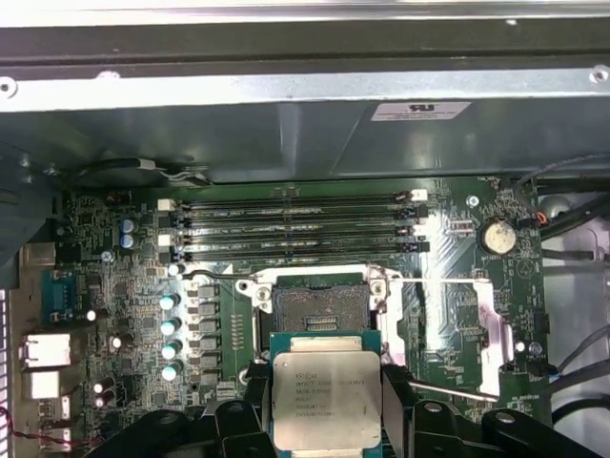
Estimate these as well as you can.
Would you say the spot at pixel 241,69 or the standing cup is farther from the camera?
not visible

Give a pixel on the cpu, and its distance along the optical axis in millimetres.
327,391, 150 mm

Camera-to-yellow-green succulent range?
yellow-green succulent not found

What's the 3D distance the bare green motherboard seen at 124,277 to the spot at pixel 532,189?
265 mm

